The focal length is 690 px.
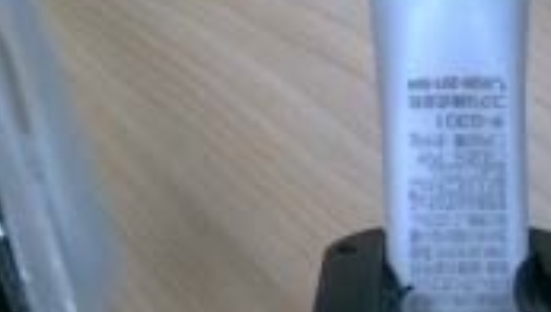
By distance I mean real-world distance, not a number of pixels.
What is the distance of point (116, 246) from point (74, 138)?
0.146 ft

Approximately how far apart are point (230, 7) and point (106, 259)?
0.100 metres

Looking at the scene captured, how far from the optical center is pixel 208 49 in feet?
0.846

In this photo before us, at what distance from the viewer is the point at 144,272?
8.85 inches

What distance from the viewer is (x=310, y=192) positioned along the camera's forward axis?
8.85 inches

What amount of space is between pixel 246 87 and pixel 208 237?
5.5cm

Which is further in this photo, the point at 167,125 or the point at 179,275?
the point at 167,125

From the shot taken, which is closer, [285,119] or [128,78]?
[285,119]

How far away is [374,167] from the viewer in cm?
22.4

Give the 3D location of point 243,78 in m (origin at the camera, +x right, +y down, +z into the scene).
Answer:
(-0.010, -0.026, 0.249)

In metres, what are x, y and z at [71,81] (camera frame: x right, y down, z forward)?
(-0.070, -0.025, 0.264)

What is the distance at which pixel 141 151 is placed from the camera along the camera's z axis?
24.5 centimetres

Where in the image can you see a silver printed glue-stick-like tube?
(450, 157)

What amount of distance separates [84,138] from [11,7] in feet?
0.220

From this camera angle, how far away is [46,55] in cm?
27.1

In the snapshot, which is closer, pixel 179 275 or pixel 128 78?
pixel 179 275

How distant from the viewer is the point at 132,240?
0.231m

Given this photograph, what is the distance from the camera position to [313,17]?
255 millimetres
